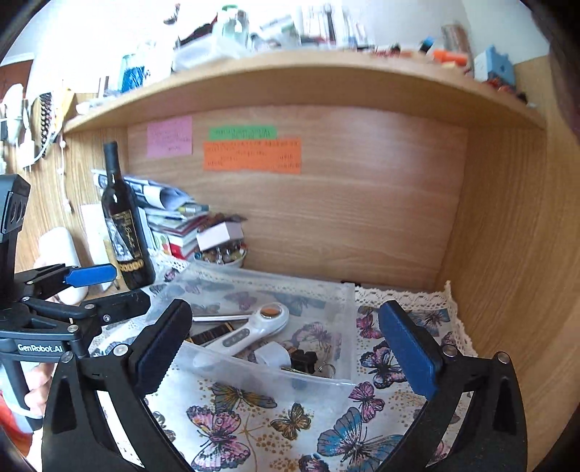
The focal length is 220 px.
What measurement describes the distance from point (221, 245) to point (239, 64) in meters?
0.33

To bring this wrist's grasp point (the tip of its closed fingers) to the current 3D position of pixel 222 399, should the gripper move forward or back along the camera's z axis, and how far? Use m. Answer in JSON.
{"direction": "forward", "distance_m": 0.075}

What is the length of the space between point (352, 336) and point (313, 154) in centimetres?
30.4

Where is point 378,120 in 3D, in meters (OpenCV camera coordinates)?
(0.163, -0.207, 0.322)

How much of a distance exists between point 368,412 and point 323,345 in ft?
0.39

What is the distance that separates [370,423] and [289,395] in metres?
0.10

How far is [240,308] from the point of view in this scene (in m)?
0.36

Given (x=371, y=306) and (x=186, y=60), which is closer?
(x=186, y=60)

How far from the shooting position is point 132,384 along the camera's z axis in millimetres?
48

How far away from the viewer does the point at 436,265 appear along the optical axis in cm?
39.1

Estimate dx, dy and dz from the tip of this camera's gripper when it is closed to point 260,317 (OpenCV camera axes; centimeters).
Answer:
(-3.3, 6.8, 16.4)

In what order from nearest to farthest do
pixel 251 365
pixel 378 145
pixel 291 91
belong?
1. pixel 251 365
2. pixel 291 91
3. pixel 378 145

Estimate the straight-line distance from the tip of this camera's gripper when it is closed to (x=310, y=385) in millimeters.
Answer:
113

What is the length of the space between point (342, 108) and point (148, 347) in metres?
0.41

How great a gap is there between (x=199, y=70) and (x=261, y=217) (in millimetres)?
320

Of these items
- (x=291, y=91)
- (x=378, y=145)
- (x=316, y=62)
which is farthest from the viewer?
(x=378, y=145)

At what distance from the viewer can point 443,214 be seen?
13.73 inches

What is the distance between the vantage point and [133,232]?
34.4 centimetres

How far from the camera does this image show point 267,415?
0.19 meters

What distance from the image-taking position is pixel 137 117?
32.4 cm

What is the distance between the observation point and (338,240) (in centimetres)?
43.3

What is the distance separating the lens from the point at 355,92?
22.3cm

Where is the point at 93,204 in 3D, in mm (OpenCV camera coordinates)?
(-421, -80, 357)

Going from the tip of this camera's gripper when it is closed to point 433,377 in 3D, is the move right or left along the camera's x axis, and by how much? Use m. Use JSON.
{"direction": "right", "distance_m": 0.049}

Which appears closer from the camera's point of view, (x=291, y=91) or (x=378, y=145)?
(x=291, y=91)

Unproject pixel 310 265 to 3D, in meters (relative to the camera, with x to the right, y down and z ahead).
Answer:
(0.056, 0.051, 0.467)

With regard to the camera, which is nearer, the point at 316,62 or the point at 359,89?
the point at 316,62
